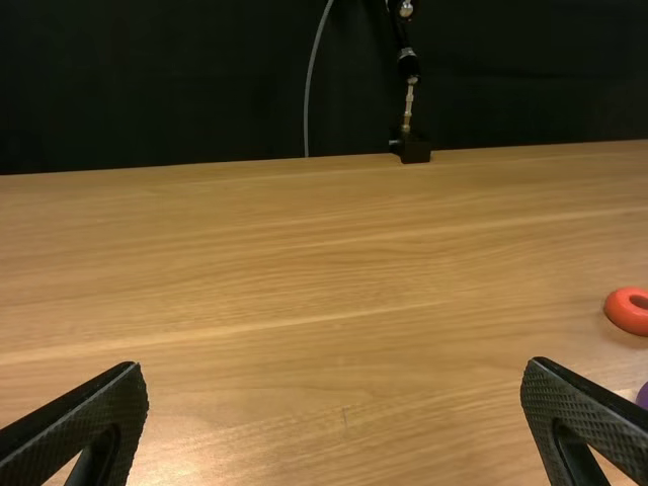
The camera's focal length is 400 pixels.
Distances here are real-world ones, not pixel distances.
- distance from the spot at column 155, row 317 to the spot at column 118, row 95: 16.6 in
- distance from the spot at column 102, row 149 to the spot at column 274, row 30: 12.7 in
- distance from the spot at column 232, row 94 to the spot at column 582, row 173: 21.4 in
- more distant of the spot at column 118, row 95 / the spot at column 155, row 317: the spot at column 118, row 95
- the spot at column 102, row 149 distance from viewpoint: 24.1 in
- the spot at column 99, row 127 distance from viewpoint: 23.5 in
